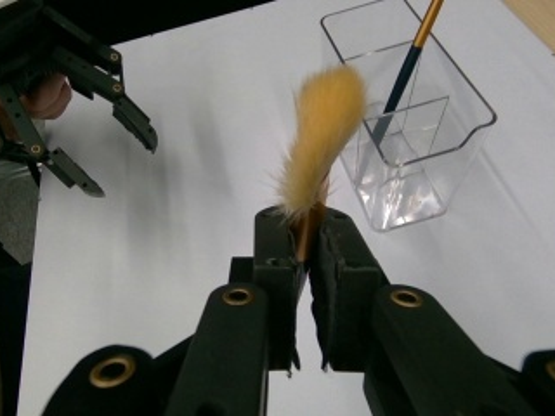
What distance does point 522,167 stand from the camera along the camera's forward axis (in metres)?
0.307

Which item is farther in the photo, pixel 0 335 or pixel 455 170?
pixel 0 335

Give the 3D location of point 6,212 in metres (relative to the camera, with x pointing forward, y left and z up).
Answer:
(1.146, 0.857, -0.014)

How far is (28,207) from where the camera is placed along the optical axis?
3.759 ft

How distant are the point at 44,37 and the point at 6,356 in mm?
337

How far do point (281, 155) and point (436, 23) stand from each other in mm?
228

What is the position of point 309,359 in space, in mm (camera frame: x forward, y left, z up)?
(254, -21, -102)

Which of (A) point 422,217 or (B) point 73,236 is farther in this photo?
(B) point 73,236

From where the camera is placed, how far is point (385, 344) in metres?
0.065

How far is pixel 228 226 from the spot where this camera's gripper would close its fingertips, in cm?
20.4

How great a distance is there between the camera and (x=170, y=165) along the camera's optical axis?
35.0cm

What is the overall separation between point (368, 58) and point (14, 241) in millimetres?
1212

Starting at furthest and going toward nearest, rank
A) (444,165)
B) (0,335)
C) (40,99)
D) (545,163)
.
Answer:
(0,335) > (545,163) > (40,99) > (444,165)

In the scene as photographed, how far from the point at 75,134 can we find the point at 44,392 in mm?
247

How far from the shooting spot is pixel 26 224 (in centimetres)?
111.6

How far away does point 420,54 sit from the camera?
0.260 meters

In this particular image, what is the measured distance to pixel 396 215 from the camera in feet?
0.899

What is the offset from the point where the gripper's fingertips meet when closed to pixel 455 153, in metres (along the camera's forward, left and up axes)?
(0.107, -0.098, 0.038)

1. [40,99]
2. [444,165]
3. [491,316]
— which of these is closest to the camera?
[444,165]

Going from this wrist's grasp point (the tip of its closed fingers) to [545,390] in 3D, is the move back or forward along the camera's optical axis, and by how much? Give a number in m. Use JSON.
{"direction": "back", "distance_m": 0.060}

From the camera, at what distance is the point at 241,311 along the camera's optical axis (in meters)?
0.067

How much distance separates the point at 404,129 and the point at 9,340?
0.451 metres

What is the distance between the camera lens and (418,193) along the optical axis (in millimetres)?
251

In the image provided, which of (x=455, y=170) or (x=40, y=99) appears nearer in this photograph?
(x=455, y=170)

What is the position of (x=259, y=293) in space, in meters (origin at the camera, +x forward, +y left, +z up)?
(0.072, 0.004, -0.016)

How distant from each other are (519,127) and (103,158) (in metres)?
0.379

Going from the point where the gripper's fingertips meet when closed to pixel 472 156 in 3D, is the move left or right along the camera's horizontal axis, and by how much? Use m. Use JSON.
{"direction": "right", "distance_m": 0.113}
